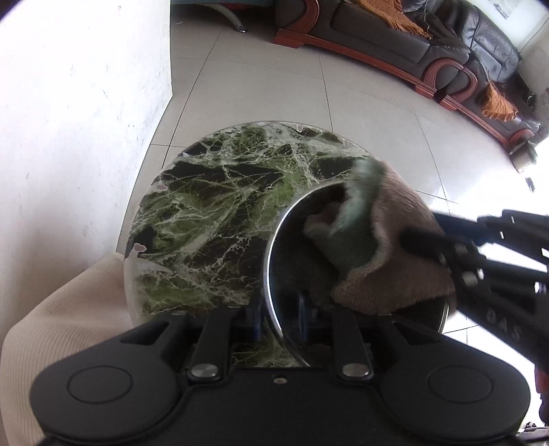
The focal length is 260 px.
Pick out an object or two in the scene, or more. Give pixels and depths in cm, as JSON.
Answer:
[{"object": "steel bowl", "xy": [291, 274], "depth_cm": 13.7}, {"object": "round green marble counter", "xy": [212, 213], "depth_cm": 19.6}, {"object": "white wall", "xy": [79, 120], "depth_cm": 32.4}, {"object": "dark sofa", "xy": [429, 41], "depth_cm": 103.5}]

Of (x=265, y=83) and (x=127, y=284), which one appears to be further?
(x=265, y=83)

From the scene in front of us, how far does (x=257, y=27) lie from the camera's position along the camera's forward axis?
1237 millimetres

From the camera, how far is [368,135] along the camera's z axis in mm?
1060

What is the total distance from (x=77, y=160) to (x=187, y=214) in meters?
0.38

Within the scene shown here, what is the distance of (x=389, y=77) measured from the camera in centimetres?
137.0

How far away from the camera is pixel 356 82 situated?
1220 millimetres

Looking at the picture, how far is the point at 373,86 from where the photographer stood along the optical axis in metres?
1.26

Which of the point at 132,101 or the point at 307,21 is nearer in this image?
the point at 132,101

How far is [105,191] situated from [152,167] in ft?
0.86

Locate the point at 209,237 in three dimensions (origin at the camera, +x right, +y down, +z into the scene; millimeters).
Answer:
(-55, 2, 187)

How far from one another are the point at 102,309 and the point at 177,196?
24.5 centimetres

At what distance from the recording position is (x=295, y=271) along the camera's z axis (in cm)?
13.9

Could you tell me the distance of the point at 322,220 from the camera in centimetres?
14.6

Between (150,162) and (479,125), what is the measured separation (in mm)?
2435

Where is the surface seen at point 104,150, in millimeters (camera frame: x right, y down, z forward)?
(-407, -191, 460)

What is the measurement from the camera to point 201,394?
51 millimetres

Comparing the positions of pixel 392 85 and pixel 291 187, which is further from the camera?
pixel 392 85
